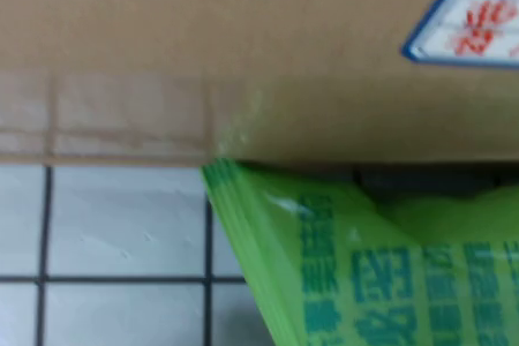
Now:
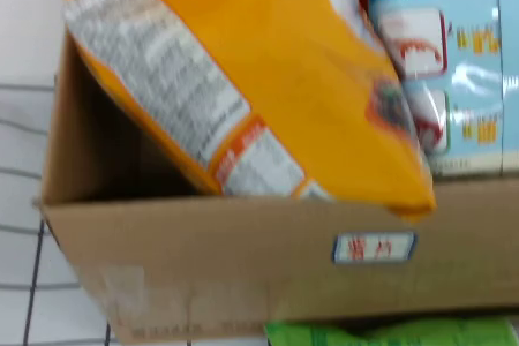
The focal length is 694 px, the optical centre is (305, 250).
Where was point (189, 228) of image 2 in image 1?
out of view
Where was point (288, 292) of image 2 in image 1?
[269, 111]
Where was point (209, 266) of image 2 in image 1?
[66, 34]
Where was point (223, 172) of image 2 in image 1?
out of view
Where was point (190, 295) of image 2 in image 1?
[28, 95]
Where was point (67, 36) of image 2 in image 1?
out of view
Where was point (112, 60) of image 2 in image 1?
out of view
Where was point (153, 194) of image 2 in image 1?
out of view
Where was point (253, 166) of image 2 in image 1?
out of view
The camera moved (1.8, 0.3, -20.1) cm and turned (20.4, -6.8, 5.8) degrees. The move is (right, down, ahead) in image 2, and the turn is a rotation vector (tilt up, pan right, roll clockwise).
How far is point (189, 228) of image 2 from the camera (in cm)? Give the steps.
Match in image 1: out of view, so can't triangulate
Estimated depth ≈ 29.7 cm
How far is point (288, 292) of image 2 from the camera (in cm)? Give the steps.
Match in image 1: (269, 111)
Lens distortion: small
Without the rotation = (269, 111) rotated by (-20.4, 6.8, -5.8) degrees = (351, 361)
Disparity in y = 361 - 292 = 69 px
Pixels from centre = 361 - 250 = 111 px
Depth = (focal length × move down - pixels from centre × move ahead) / disparity = (694 × 0.3 - 111 × (-20.1)) / 69 = (208.2 - (-2231.1)) / 69 = 2439.3 / 69 = 35.4 cm
